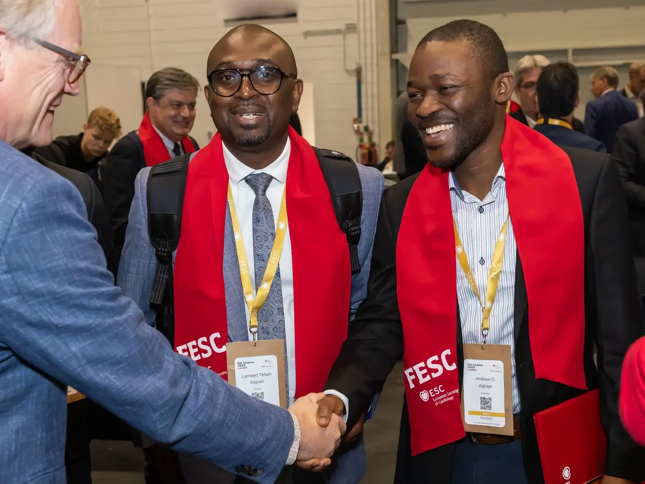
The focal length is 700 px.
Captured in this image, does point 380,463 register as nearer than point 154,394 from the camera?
No

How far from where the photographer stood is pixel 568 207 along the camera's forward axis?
5.57 feet

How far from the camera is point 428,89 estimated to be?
1.83 metres

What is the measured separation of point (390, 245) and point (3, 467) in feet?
3.68

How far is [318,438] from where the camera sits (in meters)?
1.57

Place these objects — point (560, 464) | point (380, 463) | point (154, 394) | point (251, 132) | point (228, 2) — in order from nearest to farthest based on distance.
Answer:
point (154, 394)
point (560, 464)
point (251, 132)
point (380, 463)
point (228, 2)

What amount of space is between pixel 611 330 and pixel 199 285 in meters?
1.02

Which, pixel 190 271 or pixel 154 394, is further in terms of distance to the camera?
pixel 190 271

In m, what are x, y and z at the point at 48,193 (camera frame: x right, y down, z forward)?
(-0.40, -0.07, 1.02)

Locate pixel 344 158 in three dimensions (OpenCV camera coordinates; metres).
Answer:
(0.07, -0.24, 2.04)

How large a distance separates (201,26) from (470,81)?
855cm

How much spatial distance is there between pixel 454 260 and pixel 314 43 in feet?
26.5

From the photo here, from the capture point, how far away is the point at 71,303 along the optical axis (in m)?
1.05

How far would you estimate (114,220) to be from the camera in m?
3.60

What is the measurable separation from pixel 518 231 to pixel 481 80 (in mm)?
409

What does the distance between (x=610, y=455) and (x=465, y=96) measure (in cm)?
93

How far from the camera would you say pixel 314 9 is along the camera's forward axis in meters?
9.33

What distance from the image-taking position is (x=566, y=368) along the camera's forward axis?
1673 mm

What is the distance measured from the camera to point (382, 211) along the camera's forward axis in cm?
195

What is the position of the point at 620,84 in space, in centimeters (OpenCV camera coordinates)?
(393, -208, 920)

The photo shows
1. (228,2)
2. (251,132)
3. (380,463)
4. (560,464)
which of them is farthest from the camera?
(228,2)

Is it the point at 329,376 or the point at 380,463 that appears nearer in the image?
the point at 329,376

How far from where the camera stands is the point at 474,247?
1809 millimetres
